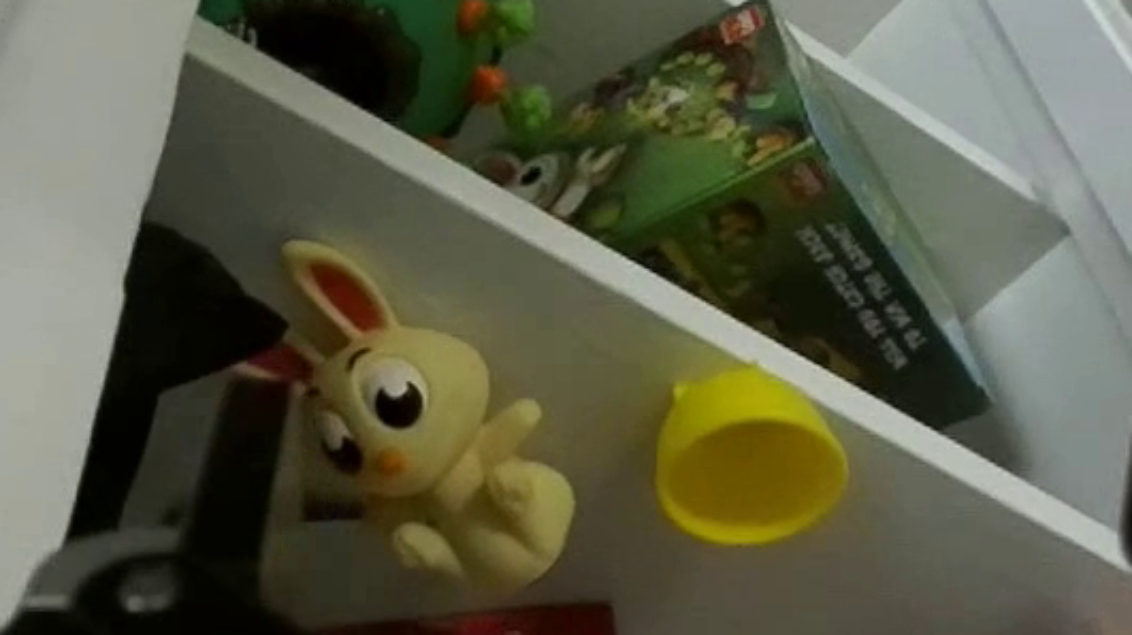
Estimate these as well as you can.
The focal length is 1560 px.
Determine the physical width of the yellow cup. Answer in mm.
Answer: 60
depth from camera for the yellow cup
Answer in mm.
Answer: 502
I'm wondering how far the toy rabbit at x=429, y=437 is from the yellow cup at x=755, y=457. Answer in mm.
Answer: 109
